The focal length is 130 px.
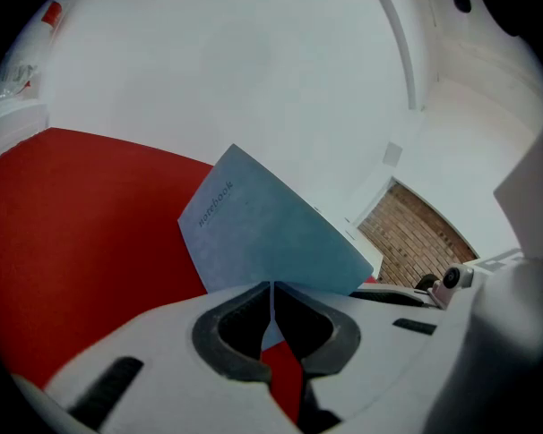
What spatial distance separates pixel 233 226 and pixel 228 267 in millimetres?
43

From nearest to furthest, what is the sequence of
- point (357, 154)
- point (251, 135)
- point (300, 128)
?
point (251, 135)
point (300, 128)
point (357, 154)

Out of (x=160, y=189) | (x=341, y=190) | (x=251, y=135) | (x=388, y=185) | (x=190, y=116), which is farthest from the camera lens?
(x=388, y=185)

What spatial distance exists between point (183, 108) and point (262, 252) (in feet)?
1.586

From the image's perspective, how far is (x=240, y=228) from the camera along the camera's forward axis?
0.453 ft

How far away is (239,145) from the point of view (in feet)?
1.548

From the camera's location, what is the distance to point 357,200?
4.170 feet

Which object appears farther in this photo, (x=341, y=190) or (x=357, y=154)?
(x=341, y=190)

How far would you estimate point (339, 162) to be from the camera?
2.634 feet

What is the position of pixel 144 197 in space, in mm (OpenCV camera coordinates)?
(-226, -35, 188)

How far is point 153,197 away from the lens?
0.201 metres

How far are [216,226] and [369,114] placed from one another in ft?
3.528

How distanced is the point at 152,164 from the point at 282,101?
48.3 cm

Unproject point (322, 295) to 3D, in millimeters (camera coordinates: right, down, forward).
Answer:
(32, 50, 76)

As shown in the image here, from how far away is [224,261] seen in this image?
0.445 ft

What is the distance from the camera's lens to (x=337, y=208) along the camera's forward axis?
4.051 ft

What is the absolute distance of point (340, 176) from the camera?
91.2cm

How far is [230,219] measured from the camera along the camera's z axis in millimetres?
144

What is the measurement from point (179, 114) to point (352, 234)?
1.157 m

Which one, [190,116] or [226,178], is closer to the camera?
[226,178]

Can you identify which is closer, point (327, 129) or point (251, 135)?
point (251, 135)

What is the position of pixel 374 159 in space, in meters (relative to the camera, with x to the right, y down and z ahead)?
(0.933, -0.522, 1.006)

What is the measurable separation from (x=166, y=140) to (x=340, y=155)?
35.16 inches
